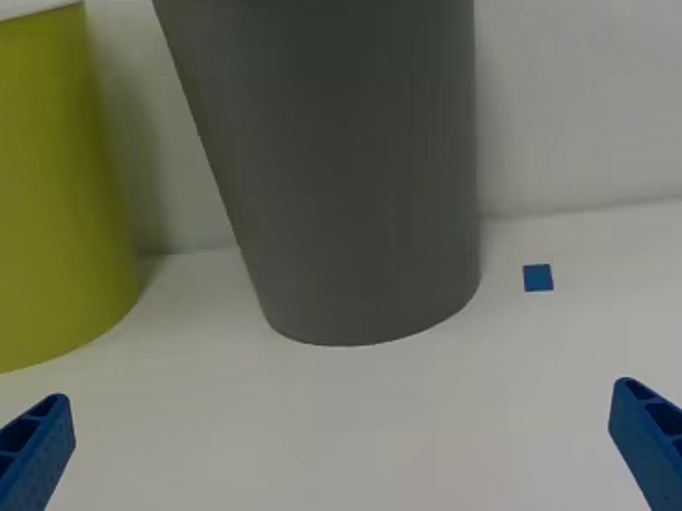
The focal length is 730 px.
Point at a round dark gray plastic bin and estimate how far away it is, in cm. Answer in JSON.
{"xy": [341, 134], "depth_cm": 39.0}
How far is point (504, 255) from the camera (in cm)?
52.9
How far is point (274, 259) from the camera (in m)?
0.443
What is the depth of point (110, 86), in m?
0.596
